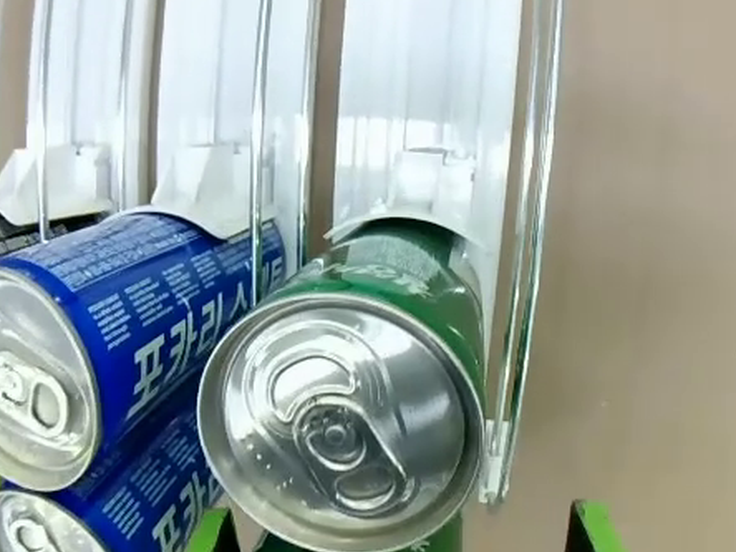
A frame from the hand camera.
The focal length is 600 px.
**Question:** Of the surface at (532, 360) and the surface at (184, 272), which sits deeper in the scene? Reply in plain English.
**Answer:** The surface at (532, 360), I'd say.

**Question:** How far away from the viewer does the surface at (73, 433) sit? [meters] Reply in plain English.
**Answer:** 0.112 m or so.

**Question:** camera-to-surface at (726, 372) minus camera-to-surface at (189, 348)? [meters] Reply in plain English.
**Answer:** Roughly 0.072 m.

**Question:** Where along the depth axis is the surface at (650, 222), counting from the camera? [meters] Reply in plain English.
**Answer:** That's 0.215 m.

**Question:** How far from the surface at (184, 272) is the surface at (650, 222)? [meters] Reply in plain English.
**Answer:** It's about 0.170 m.

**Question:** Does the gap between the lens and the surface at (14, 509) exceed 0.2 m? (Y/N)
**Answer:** N

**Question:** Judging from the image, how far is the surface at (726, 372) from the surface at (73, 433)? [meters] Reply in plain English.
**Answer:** I'd say 0.241 m.

